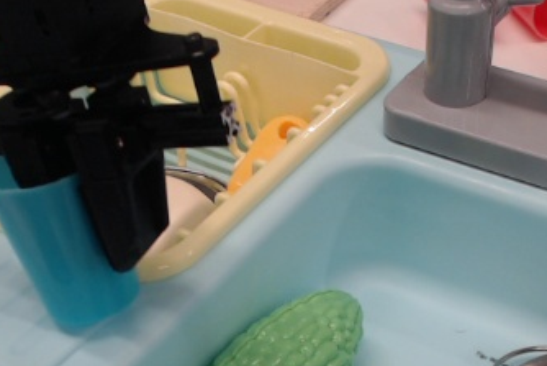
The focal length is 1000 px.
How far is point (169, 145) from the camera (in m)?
0.288
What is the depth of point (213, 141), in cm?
28.3
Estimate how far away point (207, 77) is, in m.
0.275
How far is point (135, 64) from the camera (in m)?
0.271
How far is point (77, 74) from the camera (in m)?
0.276
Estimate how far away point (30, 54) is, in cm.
27.6
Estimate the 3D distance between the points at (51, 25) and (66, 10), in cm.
0.6
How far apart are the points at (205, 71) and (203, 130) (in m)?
0.017
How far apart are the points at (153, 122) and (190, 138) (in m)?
0.012
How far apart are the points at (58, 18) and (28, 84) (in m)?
0.022
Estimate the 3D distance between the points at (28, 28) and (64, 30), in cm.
1.0
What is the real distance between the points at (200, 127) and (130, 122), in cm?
2.2
